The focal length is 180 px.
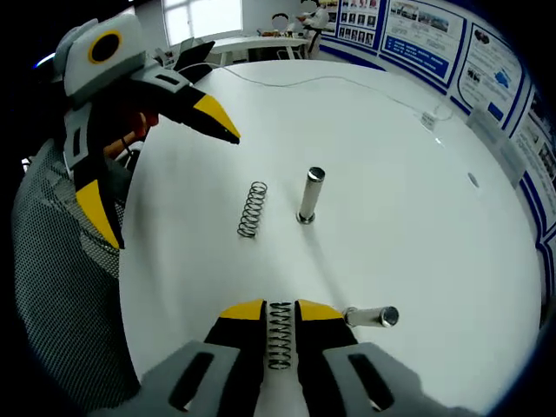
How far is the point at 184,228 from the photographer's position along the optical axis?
152 millimetres

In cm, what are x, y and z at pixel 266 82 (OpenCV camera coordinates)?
(-3.5, -30.5, 33.9)

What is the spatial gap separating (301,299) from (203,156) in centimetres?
18.8

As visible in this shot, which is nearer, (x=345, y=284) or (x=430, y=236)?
(x=345, y=284)

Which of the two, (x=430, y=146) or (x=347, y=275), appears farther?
(x=430, y=146)

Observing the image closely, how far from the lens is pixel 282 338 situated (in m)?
0.11

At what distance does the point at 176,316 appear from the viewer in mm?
112

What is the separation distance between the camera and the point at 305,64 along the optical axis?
46.1 centimetres

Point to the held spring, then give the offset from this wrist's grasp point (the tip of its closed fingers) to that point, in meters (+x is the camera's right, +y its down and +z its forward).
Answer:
(278,341), offset (-0.006, 0.029, -0.017)

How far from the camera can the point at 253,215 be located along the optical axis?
6.32 inches

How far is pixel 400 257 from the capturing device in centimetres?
14.2

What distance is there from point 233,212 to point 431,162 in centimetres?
30.8

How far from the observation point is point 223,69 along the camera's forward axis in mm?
433

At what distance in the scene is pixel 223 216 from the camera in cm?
16.0

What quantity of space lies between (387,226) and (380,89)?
18.45 inches

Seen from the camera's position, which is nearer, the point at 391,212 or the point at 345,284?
the point at 345,284

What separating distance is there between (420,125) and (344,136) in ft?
0.82

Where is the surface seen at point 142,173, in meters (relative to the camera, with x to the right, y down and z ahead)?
(-0.186, -0.056, 0.190)
